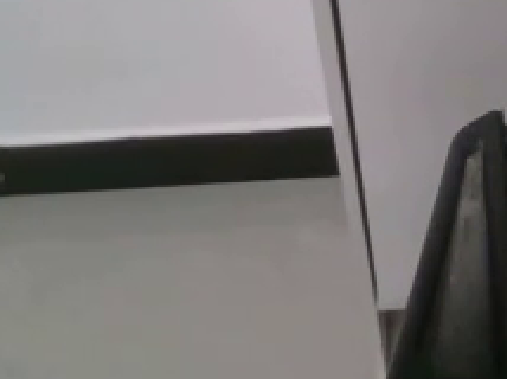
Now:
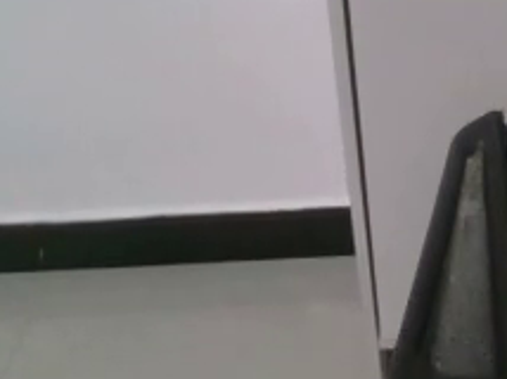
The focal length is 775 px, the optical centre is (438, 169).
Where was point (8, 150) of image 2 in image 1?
out of view
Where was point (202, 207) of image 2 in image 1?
[175, 129]
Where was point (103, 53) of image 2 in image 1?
out of view
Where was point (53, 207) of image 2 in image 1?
[8, 130]
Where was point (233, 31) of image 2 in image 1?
out of view
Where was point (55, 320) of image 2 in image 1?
[22, 254]
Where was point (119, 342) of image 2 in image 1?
[93, 278]
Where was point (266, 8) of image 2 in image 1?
out of view
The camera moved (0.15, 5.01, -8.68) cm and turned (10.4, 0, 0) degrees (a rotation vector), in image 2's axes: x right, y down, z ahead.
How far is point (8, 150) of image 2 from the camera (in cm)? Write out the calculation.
Same point in image 1: out of view, so can't triangulate
Depth ≈ 70.6 cm
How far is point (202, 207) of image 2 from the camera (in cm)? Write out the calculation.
Same point in image 1: (175, 129)
Lens distortion: small
With the camera's turn undone = (175, 129) rotated by (-10.4, 0, 0) degrees = (173, 270)
Shift in y = 270 - 207 = 63 px
Pixels from centre = 270 - 169 = 101 px
Depth = (focal length × move down - pixels from centre × move ahead) / shift = (775 × 5.01 - 101 × (-8.68)) / 63 = (3882.75 - (-876.68)) / 63 = 4759.43 / 63 = 75.5 cm
